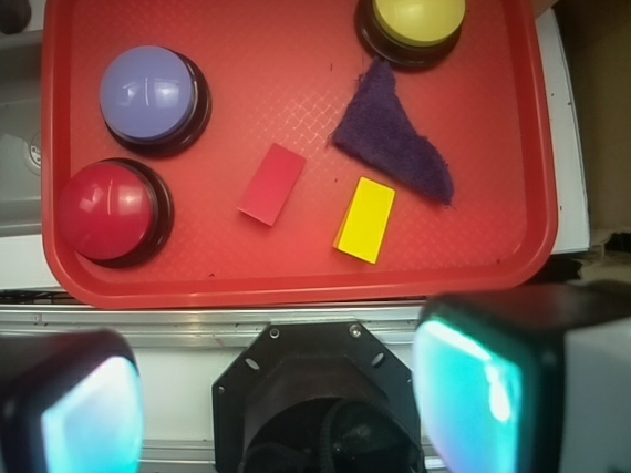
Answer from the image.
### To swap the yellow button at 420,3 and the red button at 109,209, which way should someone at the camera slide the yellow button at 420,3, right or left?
left

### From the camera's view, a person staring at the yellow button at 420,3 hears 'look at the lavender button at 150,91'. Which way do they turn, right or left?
left

